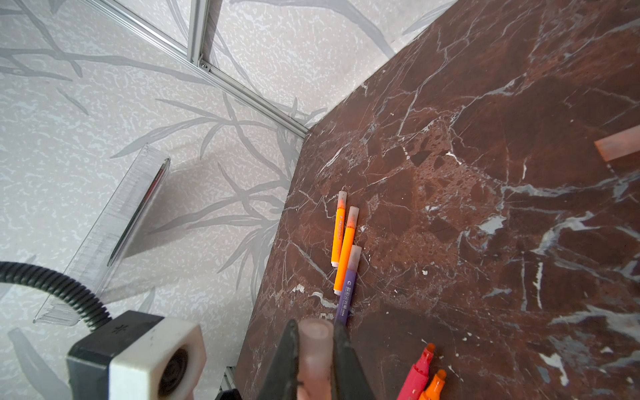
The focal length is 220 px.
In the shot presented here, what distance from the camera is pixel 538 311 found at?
0.165 m

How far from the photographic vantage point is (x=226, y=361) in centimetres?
61.9

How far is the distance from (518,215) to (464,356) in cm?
12.3

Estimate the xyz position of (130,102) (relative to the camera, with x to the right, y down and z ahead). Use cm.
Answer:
(-47.6, -24.6, 59.3)

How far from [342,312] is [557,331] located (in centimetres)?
21.2

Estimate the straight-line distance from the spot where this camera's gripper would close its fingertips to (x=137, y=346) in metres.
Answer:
0.076

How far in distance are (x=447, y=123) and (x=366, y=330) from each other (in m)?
0.271

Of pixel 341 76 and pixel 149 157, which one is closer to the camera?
pixel 149 157

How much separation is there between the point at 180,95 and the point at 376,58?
551mm

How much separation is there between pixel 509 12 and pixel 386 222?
0.286m

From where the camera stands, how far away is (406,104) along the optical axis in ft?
1.246

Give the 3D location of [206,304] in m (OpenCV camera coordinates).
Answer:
(-0.286, 0.262, 0.615)

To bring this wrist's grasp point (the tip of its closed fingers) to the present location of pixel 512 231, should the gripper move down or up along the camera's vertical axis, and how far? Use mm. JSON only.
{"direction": "up", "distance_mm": 27}

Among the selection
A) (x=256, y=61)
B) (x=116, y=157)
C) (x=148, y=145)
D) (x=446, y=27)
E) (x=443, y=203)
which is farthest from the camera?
(x=256, y=61)

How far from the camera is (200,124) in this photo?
0.673 metres

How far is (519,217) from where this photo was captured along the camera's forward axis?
195mm

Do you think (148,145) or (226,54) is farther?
(226,54)

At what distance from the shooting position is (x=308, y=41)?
0.542 m

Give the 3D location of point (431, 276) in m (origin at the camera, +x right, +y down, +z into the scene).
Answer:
(0.128, 0.075, 0.240)

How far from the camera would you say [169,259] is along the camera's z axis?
58.7cm

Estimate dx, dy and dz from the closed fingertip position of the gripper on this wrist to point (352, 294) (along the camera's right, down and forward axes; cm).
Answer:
(6.0, 7.4, 23.0)

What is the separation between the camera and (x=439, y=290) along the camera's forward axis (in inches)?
8.99

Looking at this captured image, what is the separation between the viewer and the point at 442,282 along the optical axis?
0.228 m

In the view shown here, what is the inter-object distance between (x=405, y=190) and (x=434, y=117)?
4.21 inches

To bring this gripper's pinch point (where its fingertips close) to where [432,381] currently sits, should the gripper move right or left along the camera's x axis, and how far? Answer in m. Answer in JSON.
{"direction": "right", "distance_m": 0.107}

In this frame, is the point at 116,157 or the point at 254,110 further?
the point at 254,110

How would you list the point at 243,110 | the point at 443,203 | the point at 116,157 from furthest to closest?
the point at 243,110, the point at 116,157, the point at 443,203
